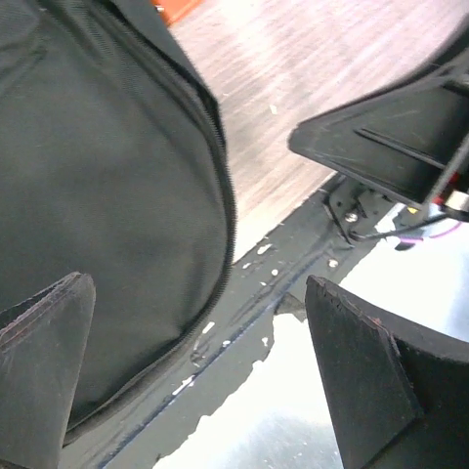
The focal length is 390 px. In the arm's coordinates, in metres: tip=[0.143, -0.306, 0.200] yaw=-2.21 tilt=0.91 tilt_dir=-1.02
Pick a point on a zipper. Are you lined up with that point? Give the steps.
Zipper: at (127, 38)
Going straight down, the gripper lands at: (126, 257)
Offset right in the image ~ 0.003 m
Offset up in the image ~ 0.139 m
Image right, in the arm's axes = (cos(yaw), sin(yaw)) = (cos(-2.21), sin(-2.21)) = (-0.597, -0.803)
Image up, in the arm's axes = (-sin(yaw), cos(yaw)) = (0.803, -0.597)
Move = offset right * image right + offset up * image up = 0.003 * (-0.597, -0.803) + 0.139 * (0.803, -0.597) = (0.110, -0.085) m
Goal = tip + move = (0.143, -0.306) + (0.110, -0.085) = (0.253, -0.391) m
Distance to move = sqrt(0.110**2 + (-0.085)**2) = 0.139 m
Lined up (within 0.02 m)? 0.139 >= 0.02, so no
